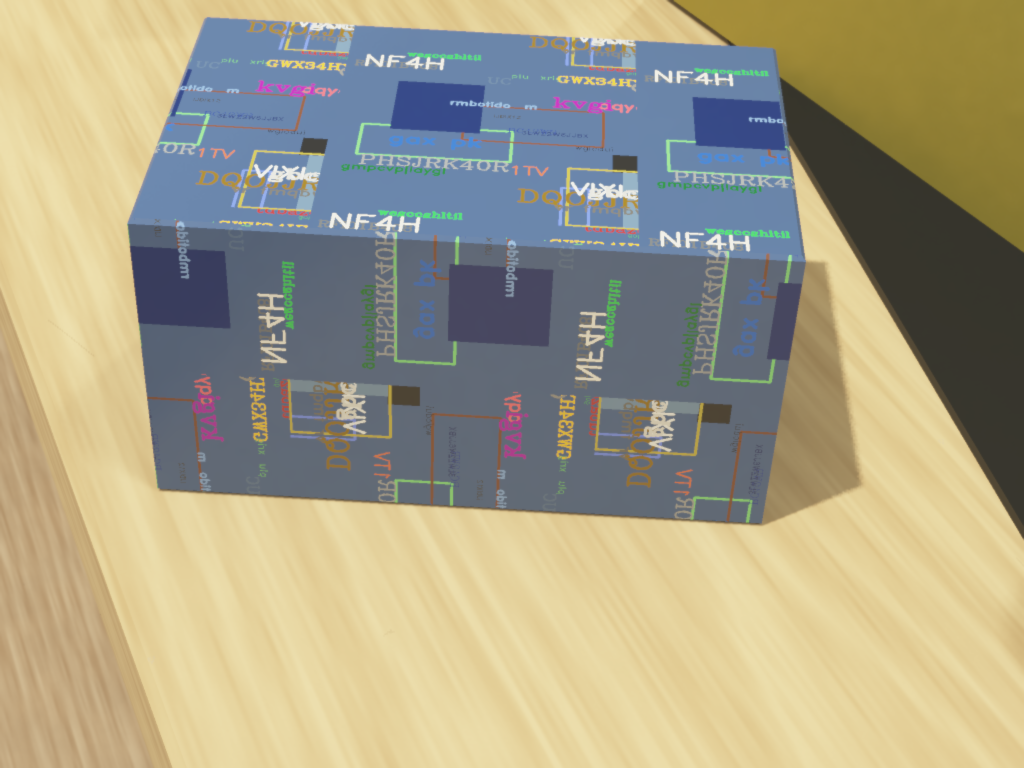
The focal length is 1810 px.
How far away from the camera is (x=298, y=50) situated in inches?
14.73

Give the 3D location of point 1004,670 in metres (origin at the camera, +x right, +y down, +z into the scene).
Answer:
(0.091, 0.053, 0.335)

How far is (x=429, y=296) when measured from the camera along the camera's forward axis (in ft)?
1.09

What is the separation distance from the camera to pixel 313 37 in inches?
14.91

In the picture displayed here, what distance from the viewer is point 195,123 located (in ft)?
1.15

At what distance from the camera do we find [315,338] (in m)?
0.34

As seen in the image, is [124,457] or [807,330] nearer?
[124,457]

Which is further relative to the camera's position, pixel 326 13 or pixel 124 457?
pixel 326 13

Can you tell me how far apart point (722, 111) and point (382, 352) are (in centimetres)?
8.5

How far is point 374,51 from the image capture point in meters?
0.38

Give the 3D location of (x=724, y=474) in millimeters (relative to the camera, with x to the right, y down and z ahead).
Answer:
(42, 18, 355)

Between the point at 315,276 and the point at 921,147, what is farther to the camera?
the point at 921,147

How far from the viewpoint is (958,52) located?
43.7 cm

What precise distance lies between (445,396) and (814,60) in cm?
19.1

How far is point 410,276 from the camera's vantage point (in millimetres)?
329

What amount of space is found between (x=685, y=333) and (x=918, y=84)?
0.15 metres

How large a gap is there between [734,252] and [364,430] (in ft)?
0.27
